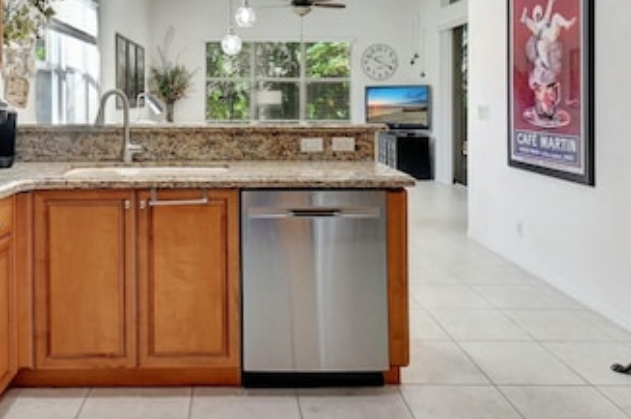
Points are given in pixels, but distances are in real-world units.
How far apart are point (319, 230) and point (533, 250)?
2435mm

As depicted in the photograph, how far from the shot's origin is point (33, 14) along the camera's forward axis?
3610mm

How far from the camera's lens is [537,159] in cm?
447

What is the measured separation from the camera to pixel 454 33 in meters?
9.07

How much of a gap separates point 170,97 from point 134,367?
6695mm

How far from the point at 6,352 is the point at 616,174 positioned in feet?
10.2

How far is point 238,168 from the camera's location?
2.99 metres

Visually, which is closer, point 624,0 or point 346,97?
point 624,0

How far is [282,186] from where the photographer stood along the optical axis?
2668 mm

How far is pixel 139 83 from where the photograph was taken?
8625mm

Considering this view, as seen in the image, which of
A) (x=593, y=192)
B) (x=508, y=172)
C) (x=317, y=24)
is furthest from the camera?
(x=317, y=24)

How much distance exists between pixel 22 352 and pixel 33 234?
19.1 inches

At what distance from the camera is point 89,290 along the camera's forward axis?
2694mm

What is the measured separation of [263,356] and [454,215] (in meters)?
4.59

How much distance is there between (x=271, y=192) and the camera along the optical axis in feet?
8.80

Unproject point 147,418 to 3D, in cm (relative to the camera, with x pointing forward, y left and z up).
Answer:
(258, 65, -79)

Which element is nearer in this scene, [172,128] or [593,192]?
[172,128]

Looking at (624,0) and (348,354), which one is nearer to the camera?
(348,354)

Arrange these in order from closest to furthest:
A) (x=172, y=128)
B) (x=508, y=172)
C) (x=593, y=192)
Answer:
(x=172, y=128)
(x=593, y=192)
(x=508, y=172)

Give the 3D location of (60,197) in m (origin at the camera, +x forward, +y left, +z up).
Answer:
(2.62, 1.04, 0.05)

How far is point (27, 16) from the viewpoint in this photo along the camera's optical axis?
11.3 ft

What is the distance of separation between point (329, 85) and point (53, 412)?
27.8 ft

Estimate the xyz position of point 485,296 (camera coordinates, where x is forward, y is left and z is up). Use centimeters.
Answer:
(421, -103, -52)
